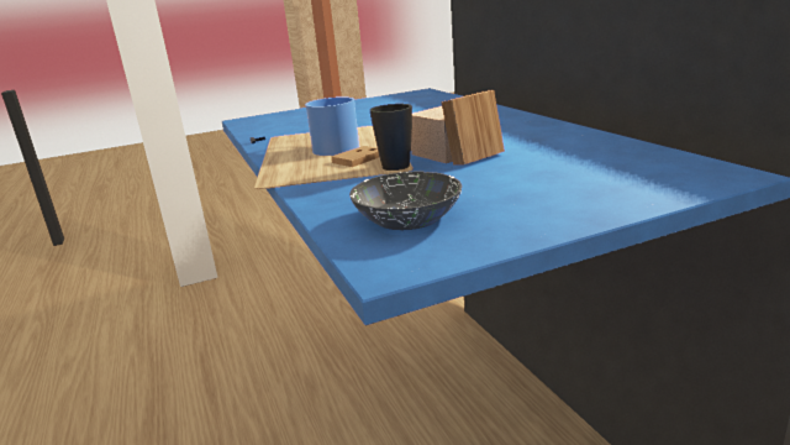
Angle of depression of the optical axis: 22°
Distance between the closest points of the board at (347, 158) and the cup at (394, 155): 4 centimetres
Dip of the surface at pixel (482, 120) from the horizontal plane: 77°
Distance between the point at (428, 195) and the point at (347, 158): 24 centimetres
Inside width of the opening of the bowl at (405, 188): 13 centimetres
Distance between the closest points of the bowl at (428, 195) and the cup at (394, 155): 12 centimetres
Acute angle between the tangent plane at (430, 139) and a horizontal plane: 90°
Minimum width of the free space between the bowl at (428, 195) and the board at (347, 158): 18 centimetres
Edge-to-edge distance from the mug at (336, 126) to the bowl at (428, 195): 27 centimetres
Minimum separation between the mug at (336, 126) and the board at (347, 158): 2 centimetres
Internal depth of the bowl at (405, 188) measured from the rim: 3 centimetres
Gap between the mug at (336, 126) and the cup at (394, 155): 11 centimetres
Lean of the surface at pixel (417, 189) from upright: 40°
